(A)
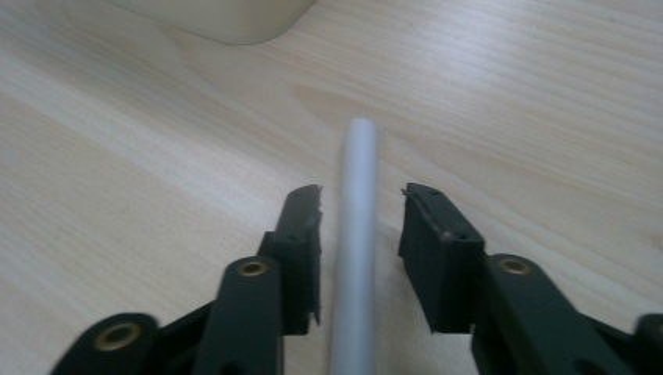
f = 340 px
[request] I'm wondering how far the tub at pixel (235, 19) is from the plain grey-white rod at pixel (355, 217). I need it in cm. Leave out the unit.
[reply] 10.9
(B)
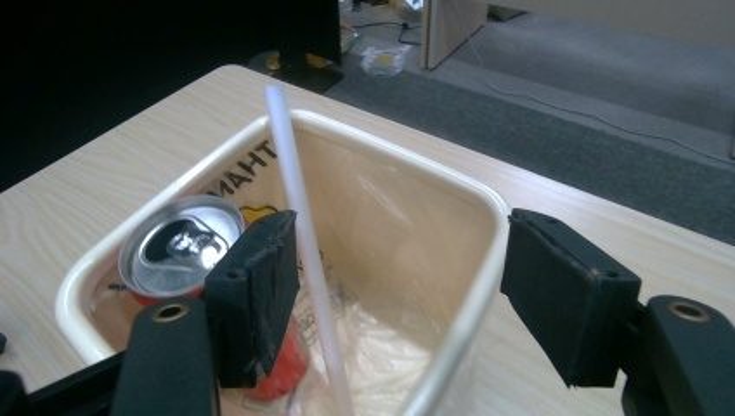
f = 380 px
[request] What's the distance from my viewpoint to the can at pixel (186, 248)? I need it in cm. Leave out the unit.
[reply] 16.3
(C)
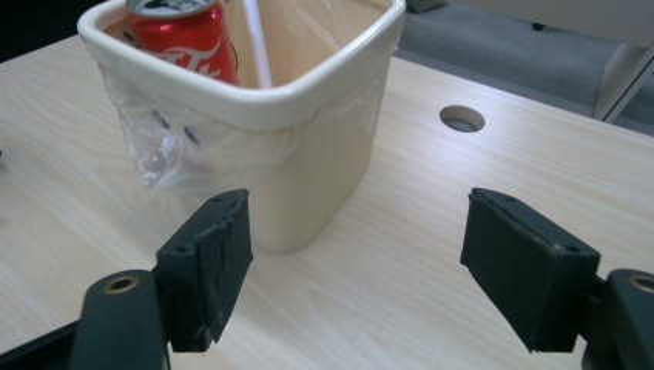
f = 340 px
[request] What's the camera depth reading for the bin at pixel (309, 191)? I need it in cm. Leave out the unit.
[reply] 21.8
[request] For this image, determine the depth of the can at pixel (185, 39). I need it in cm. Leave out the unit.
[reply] 19.7
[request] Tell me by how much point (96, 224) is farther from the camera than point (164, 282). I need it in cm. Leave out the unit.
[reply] 21.2
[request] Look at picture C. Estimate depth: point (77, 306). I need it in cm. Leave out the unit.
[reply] 23.3
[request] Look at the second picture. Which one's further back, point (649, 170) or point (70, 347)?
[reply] point (649, 170)
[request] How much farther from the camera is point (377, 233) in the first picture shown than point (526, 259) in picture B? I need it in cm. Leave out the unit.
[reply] 3.5
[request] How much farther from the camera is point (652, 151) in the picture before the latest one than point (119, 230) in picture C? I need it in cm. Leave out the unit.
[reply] 102.5
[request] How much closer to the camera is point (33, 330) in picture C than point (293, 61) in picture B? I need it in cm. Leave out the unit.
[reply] 137.4
